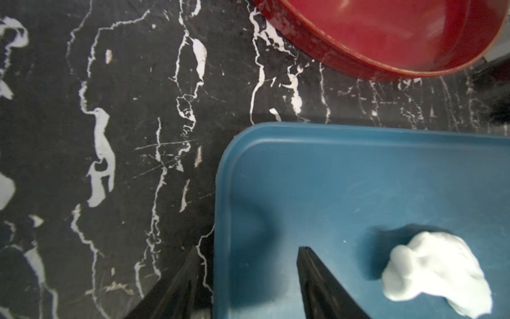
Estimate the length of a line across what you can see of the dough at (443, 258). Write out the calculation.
True span ≈ 4.0 cm
Edges: (436, 295), (449, 234)
Span in pixels = √((449 - 436)² + (295 - 234)²) = 62 px
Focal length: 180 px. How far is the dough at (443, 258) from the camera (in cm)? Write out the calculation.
Distance from the camera = focal length · true span / span in pixels = 180 · 4.0 / 62 = 11.6 cm
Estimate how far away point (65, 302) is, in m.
0.090
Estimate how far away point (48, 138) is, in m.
0.097
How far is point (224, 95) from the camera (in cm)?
12.1
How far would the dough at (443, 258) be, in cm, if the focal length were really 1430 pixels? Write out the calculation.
Distance from the camera = focal length · true span / span in pixels = 1430 · 4.0 / 62 = 92.3 cm
